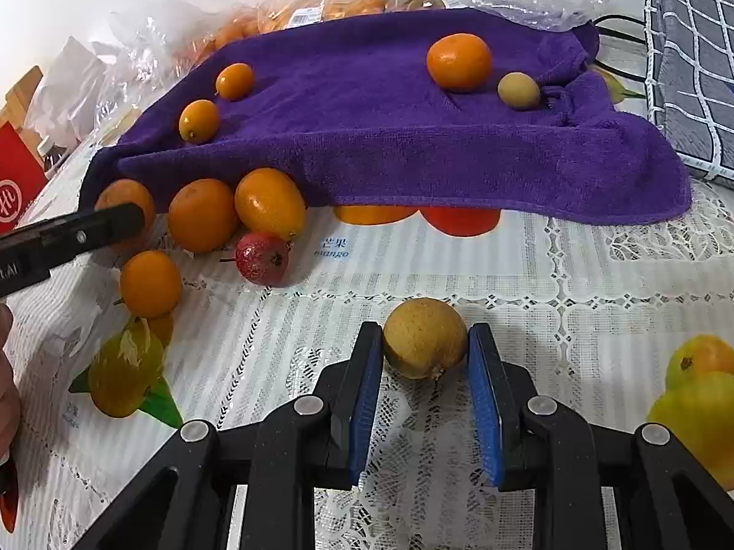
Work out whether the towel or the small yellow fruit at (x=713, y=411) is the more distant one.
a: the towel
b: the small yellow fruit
a
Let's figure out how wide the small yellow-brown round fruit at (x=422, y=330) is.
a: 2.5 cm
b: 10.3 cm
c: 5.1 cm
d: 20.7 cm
a
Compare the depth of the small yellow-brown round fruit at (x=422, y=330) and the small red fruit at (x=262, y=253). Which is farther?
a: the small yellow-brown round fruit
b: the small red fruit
b
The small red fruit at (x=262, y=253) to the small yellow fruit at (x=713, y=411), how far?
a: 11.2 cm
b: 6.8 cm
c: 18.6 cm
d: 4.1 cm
c
